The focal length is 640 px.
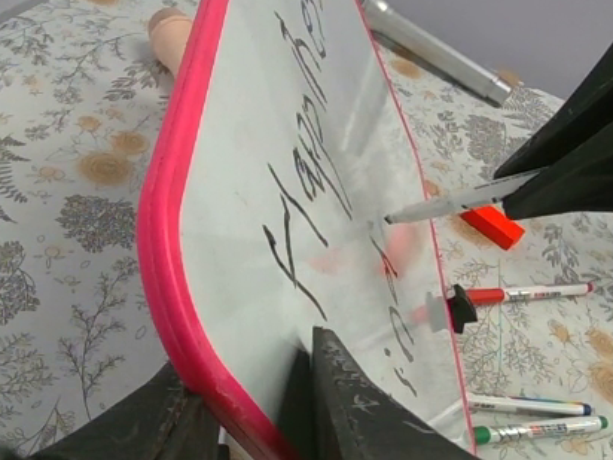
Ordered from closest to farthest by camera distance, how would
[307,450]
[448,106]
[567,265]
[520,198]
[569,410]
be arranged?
1. [307,450]
2. [520,198]
3. [569,410]
4. [567,265]
5. [448,106]

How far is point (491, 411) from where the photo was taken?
41.8 cm

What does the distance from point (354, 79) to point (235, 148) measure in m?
0.198

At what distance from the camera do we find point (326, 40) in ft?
0.953

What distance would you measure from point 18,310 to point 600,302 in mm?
459

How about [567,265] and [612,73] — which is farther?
[567,265]

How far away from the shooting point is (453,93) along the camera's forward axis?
2.536ft

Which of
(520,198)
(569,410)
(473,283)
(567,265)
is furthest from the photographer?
(567,265)

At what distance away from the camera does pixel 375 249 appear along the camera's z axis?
267 mm

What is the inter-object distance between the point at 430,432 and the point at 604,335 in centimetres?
49.0

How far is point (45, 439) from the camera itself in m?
0.310

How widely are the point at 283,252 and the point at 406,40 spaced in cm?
69.2

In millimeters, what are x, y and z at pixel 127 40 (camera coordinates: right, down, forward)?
(-176, -185, 627)

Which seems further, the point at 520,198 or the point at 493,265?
the point at 493,265

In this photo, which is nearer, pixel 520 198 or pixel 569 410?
pixel 520 198

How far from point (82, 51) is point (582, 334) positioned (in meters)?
0.497

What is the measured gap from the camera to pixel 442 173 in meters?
0.627

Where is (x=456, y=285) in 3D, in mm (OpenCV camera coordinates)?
(110, 41, 479)

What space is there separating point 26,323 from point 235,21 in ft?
0.836

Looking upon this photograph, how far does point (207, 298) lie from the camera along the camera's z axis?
109mm

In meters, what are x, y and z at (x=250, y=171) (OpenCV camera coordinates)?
(-0.013, -0.013, 0.150)

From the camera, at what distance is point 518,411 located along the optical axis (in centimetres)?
42.2

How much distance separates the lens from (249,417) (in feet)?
0.350
